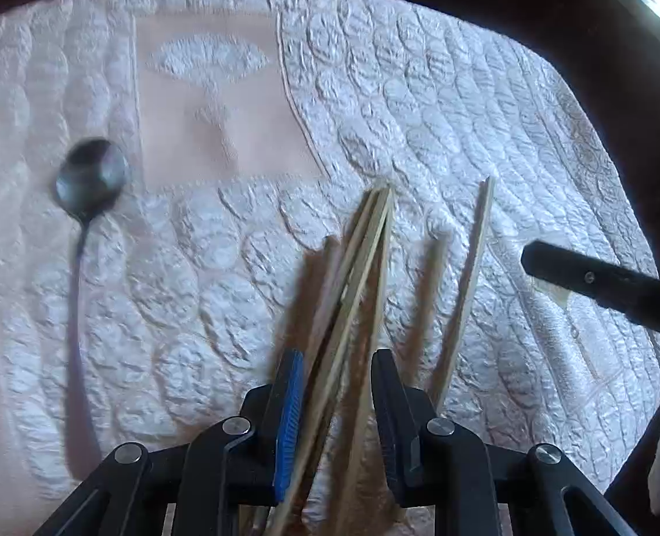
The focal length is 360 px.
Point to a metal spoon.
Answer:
(79, 257)

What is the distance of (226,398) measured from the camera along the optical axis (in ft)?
0.443

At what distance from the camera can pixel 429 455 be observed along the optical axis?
0.230ft

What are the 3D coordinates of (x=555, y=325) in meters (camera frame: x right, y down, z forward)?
(0.159, 0.039, 0.215)

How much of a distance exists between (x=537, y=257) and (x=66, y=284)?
0.226 meters

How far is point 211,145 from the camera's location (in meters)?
0.183

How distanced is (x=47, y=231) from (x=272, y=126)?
14.0 centimetres

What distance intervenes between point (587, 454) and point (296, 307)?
0.228 meters

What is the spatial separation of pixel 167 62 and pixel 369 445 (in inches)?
9.46

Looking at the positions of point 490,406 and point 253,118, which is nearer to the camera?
point 490,406

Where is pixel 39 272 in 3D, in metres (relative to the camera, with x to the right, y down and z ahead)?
(-0.135, 0.001, 0.127)

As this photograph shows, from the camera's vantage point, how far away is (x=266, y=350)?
150 mm

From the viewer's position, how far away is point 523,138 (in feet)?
1.006

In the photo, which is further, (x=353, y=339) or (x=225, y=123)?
(x=225, y=123)

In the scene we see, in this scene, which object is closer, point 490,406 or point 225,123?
point 490,406

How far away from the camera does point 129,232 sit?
0.150 meters

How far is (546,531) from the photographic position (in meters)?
0.044

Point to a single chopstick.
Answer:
(468, 280)

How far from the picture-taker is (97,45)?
155 mm
